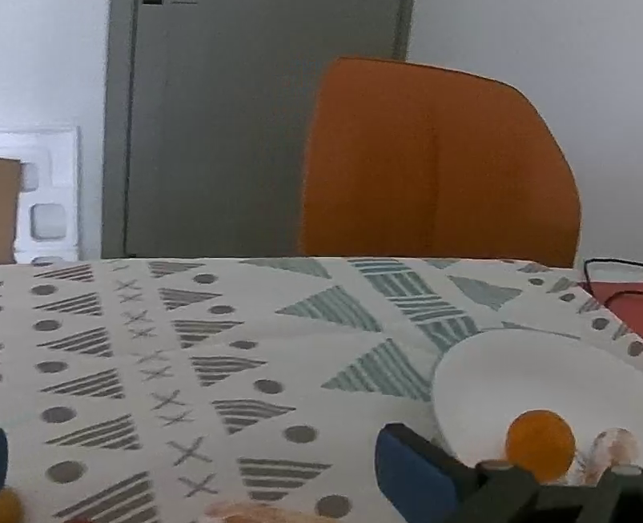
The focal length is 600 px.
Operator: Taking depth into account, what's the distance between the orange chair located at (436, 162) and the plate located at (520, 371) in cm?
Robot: Around 52 centimetres
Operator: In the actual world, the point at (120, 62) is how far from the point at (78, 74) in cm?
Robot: Around 12 centimetres
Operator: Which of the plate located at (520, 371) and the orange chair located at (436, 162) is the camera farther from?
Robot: The orange chair
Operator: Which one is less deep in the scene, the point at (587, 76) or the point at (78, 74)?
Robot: The point at (587, 76)
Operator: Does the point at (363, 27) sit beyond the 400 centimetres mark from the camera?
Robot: No
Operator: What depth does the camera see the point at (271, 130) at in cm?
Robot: Around 174 centimetres
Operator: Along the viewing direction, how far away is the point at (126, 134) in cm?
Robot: Around 158 centimetres
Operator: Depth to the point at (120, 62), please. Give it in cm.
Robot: Around 149 centimetres
